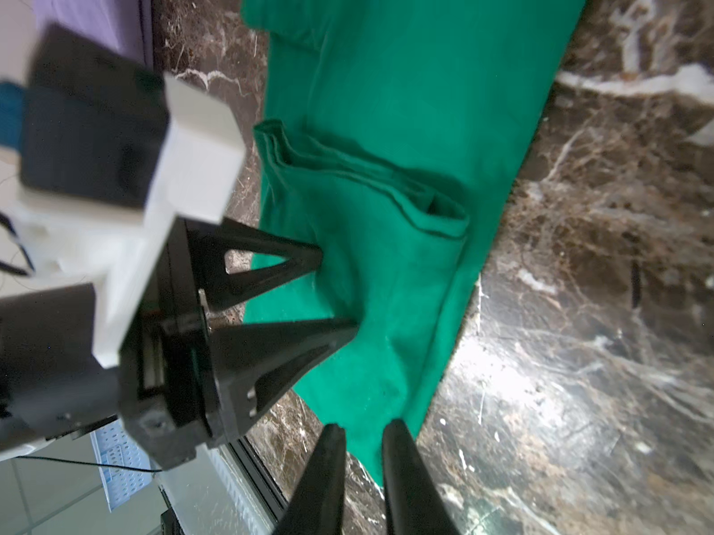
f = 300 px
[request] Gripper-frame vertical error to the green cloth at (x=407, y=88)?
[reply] up: 9.5 centimeters
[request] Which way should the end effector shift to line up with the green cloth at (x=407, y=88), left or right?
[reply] right
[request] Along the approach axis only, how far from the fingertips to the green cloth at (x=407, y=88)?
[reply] 9.7 centimeters
